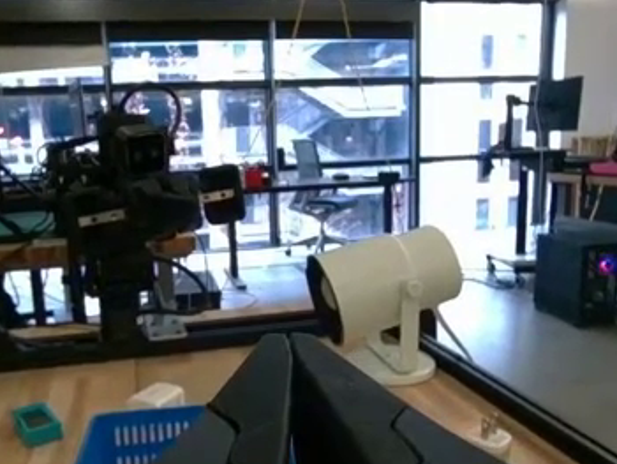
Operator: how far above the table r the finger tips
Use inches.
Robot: 9.2in
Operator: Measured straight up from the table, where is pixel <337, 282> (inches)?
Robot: 4.6in
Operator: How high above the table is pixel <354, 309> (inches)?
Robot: 3.5in
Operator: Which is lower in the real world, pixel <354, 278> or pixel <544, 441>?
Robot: pixel <544, 441>
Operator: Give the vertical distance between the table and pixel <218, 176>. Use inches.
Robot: 9.1in
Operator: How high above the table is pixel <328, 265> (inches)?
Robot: 5.3in
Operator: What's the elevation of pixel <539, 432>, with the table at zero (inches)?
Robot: 0.0in
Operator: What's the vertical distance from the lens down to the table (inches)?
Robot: 10.8in
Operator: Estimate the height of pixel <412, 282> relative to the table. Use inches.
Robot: 4.5in
